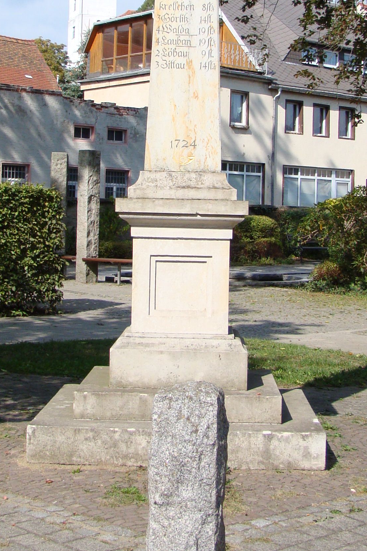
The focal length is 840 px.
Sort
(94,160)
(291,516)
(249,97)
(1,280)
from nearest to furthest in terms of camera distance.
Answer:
1. (291,516)
2. (1,280)
3. (94,160)
4. (249,97)

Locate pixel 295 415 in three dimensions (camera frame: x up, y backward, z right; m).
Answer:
(-0.98, -6.10, 0.79)

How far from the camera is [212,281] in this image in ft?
19.6

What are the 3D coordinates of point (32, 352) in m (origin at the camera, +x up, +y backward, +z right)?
(-0.89, -9.89, -1.76)

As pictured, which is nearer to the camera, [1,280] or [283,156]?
[1,280]

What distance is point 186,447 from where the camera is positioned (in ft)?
9.49

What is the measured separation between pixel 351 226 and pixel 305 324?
565cm

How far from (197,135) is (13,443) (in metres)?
2.60

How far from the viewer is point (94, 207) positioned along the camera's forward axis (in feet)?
63.9

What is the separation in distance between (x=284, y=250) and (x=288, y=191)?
28.0 feet

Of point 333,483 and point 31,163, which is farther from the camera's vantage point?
point 31,163

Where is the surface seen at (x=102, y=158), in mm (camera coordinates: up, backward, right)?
(4446, -31482, -3058)

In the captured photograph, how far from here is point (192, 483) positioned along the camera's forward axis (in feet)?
9.49

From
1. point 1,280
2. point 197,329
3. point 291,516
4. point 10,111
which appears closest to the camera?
point 291,516

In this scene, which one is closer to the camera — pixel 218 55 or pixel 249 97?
pixel 218 55

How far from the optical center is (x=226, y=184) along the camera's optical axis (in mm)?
5966

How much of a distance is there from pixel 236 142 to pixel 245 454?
1202 inches

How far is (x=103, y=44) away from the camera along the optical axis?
37.1 metres

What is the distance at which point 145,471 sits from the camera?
18.5ft

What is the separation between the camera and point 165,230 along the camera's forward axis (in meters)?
5.92

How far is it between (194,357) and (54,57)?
55.6 meters

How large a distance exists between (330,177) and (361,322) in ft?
83.0

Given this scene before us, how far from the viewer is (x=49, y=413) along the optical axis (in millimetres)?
5971
